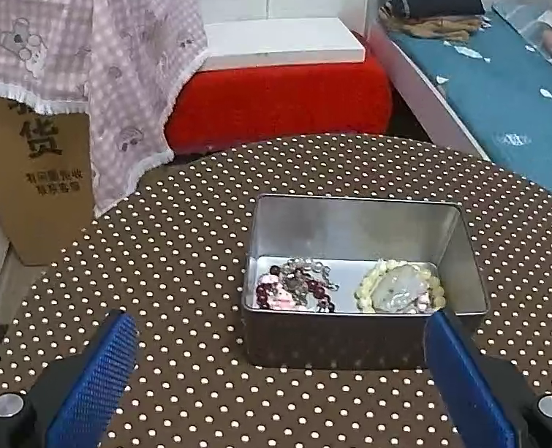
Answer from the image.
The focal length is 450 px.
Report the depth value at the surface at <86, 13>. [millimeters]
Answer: 726 mm.
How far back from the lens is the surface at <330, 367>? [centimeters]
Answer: 29.1 cm.
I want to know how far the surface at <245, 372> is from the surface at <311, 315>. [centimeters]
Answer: 8.0 cm.
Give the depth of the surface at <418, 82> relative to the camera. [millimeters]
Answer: 1273 mm.
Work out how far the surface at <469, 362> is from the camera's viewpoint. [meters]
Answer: 0.087 m.
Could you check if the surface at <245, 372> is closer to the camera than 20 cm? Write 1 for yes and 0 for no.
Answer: 0
